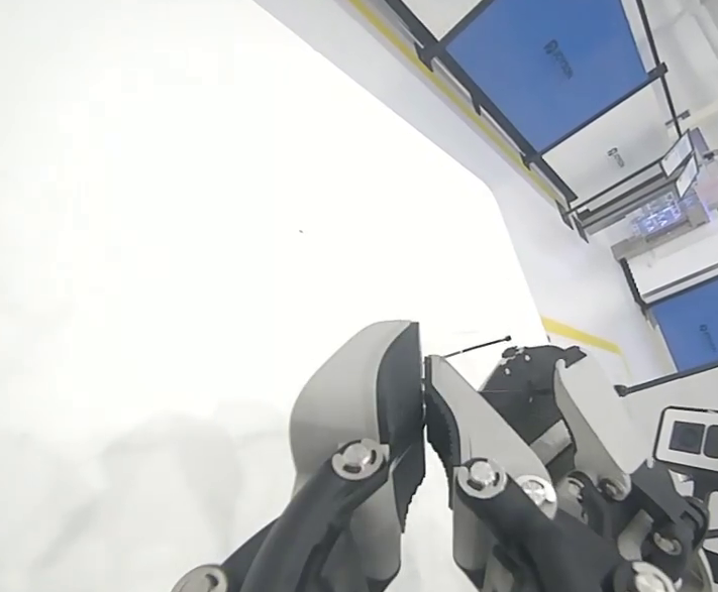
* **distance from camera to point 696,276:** 3.28 m
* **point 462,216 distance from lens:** 0.56 m
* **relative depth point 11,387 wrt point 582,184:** -3.32 m
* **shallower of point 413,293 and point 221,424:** Point 221,424
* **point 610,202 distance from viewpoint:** 3.46 m
